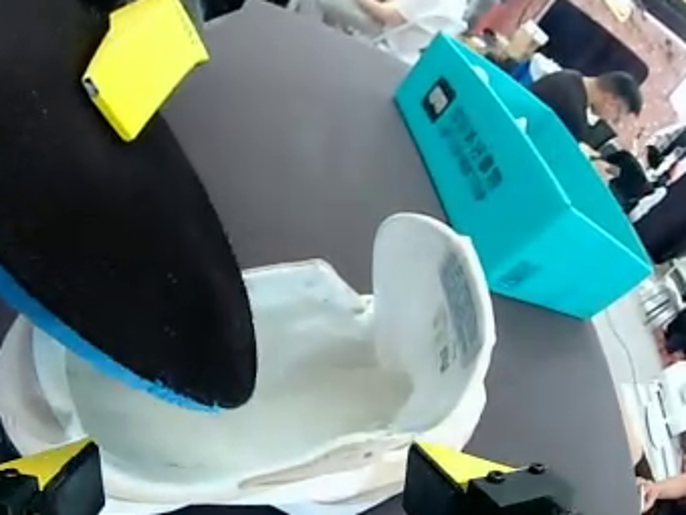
the insole located at column 27, row 140 or the surface at column 517, row 134 farther away:
surface at column 517, row 134
the surface at column 214, row 289 z-depth (cm):
11.7
camera-to-surface at column 77, row 495 distance (cm):
7.2
the surface at column 454, row 241 camera depth (cm):
13.4
the surface at column 533, row 485 vs the surface at column 380, row 295 farther:
surface at column 380, row 295
the surface at column 220, row 388 depth estimate (cm):
9.8
